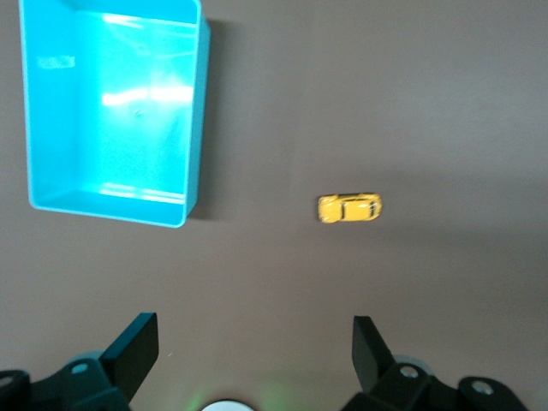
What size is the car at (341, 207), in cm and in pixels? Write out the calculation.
Physical size ≈ 10.9 cm
Opposite edges: (317, 209), (381, 206)
Size in pixels = √((381 - 317)² + (209 - 206)²) = 64 px
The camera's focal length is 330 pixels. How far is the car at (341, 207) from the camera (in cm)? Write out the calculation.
Distance from the camera = focal length · physical size / size in pixels = 330 · 10.9 / 64 = 56.2 cm
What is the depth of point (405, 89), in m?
0.543
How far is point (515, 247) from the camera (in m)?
0.599
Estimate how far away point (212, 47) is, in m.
0.537
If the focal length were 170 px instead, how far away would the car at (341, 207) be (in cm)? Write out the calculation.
Distance from the camera = focal length · physical size / size in pixels = 170 · 10.9 / 64 = 29.0 cm
